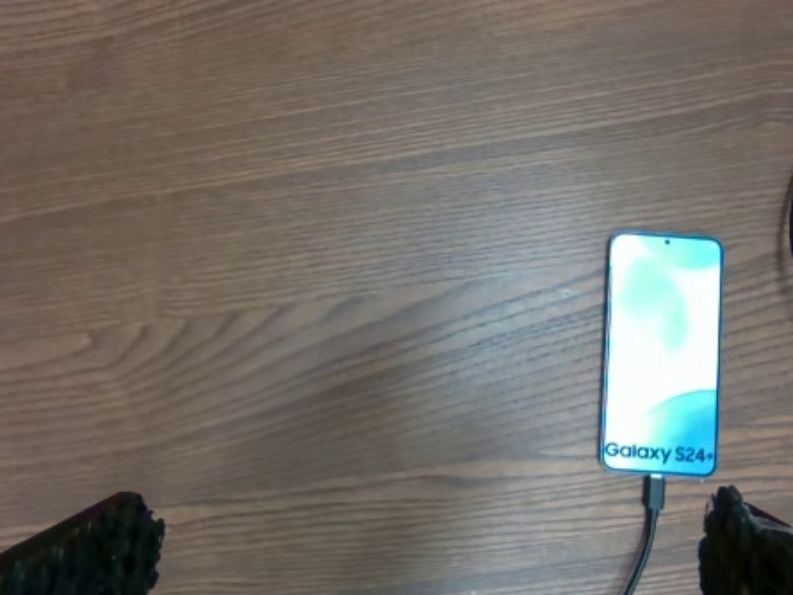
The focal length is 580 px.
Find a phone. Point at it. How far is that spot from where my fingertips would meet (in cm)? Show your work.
Where the fingertips would meet: pixel (430, 526), depth ~ 9.5 cm
Phone: pixel (667, 266), depth ~ 38.6 cm
Forward = object depth - fingertip depth = 38.6 - 9.5 = 29.1 cm
Right of the fingertips ~ 15.5 cm
Down from the fingertips ~ -7.1 cm
Straight-line distance = sqrt(forward**2 + right**2 + down**2) = sqrt(29.1**2 + 15.5**2 + (-7.1)**2) = 33.7 cm
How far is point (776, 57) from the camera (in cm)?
40.8
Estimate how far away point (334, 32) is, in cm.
41.1
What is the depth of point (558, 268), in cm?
39.5
